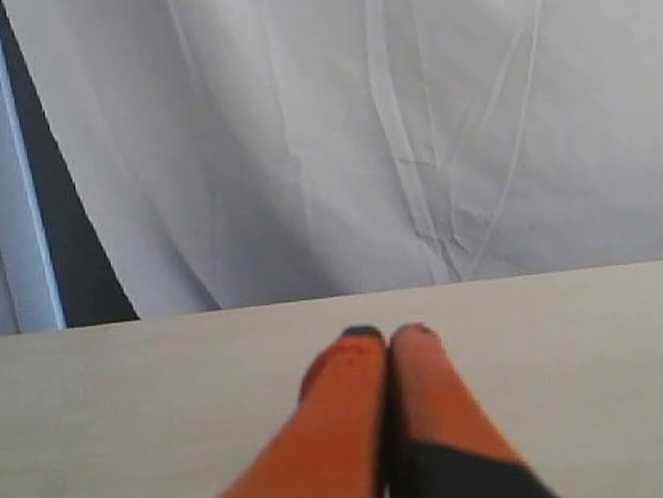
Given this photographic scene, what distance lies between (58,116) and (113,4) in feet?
0.397

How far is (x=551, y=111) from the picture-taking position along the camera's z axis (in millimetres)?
756

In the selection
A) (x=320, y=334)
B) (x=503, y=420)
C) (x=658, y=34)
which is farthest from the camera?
(x=658, y=34)

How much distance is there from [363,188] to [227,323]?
8.40 inches

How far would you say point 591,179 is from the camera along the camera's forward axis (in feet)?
2.565

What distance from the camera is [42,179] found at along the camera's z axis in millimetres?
1016

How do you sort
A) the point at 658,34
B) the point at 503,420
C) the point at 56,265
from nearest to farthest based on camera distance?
the point at 503,420, the point at 658,34, the point at 56,265

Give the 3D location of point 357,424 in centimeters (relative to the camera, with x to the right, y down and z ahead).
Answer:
(0.3, 1.9, 8.9)

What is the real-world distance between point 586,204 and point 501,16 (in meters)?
0.213

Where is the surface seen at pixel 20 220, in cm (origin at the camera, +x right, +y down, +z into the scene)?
(-39.4, -3.8, 104.0)

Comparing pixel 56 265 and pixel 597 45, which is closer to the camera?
pixel 597 45

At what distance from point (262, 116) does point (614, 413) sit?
430 mm

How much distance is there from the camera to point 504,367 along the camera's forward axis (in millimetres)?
547

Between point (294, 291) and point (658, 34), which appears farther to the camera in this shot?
point (294, 291)

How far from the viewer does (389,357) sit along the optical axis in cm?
10.6

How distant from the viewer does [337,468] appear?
0.080 m

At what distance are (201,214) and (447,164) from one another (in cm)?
25.6

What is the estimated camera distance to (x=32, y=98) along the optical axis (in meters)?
0.780

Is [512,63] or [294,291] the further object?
[294,291]

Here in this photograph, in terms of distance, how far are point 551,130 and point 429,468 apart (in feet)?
2.386

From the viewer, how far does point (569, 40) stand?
0.727m

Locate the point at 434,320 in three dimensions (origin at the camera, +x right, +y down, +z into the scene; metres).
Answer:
(0.080, 0.056, 0.621)

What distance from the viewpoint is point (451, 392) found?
0.096 m
